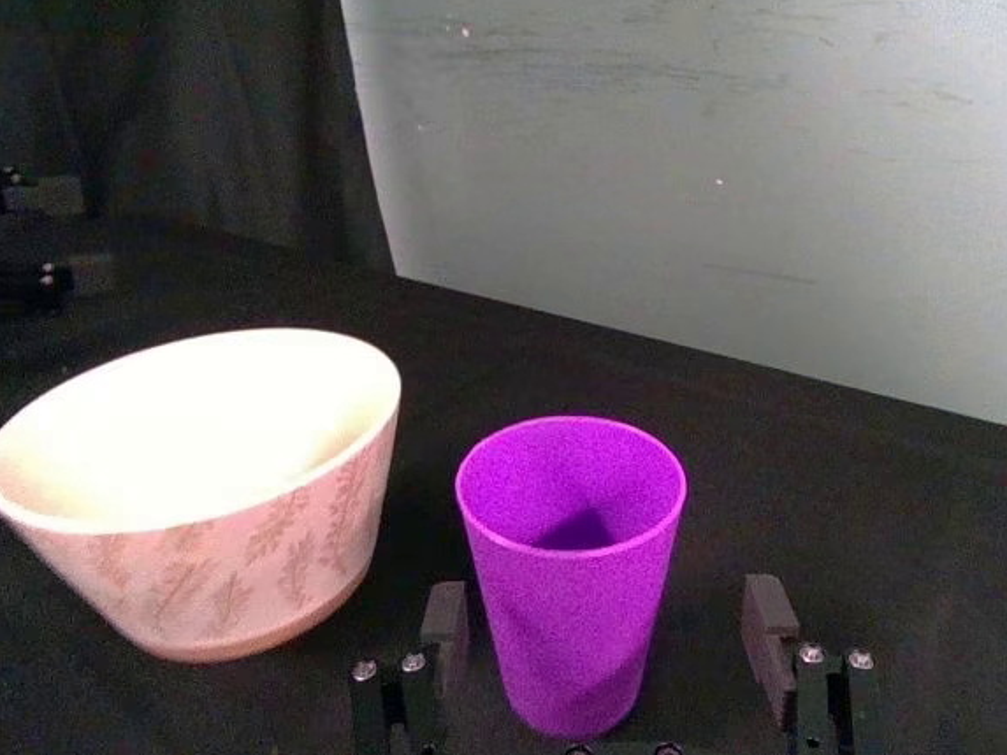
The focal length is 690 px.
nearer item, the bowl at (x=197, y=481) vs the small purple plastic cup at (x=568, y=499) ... The small purple plastic cup.
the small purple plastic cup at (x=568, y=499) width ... 2.1 in.
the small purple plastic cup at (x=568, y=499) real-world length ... 3.8 in.
